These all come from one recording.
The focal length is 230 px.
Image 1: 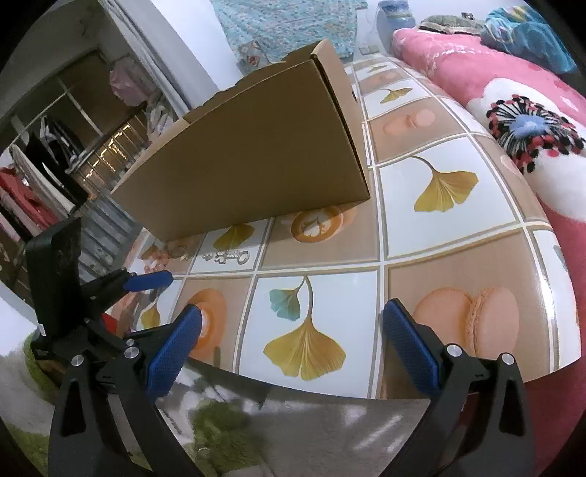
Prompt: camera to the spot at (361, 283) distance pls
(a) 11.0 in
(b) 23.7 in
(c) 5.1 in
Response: c

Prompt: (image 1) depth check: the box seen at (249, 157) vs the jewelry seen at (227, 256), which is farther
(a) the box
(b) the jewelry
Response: b

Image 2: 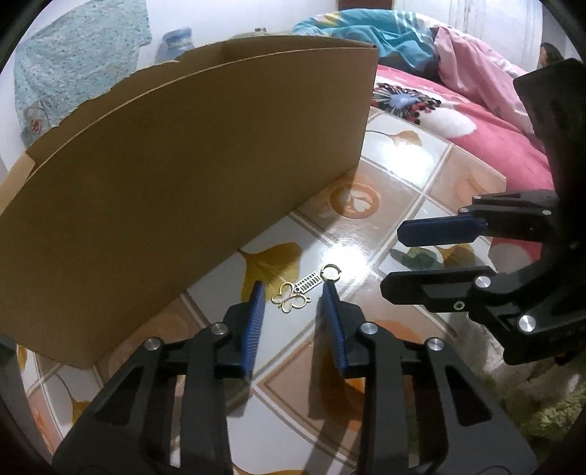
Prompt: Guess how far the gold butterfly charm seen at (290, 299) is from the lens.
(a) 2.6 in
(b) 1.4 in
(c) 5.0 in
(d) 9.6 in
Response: c

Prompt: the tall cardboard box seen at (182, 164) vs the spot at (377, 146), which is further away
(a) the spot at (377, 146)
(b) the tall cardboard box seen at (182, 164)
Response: a

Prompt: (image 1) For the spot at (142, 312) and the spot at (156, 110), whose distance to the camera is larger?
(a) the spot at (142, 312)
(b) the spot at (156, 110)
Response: b

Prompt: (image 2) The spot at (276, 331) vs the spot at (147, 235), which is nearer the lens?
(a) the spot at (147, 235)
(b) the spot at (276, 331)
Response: a

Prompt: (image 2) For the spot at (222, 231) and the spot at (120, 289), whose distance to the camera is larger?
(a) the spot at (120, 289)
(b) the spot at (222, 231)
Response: b

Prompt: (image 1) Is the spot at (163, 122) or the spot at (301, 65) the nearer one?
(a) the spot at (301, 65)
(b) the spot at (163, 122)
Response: a

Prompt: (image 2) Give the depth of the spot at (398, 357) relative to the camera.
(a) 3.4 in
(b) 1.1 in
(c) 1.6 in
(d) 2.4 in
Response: d

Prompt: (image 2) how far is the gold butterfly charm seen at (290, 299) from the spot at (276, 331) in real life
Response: 0.8 in

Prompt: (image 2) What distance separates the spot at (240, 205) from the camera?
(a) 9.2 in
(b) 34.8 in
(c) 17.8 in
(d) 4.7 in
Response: d

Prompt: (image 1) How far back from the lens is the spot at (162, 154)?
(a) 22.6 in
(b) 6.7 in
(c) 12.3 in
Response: b

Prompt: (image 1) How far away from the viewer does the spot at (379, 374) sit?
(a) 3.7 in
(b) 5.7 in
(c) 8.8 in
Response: a

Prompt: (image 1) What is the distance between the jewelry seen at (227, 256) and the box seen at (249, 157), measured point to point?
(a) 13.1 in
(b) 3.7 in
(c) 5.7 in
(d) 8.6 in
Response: b

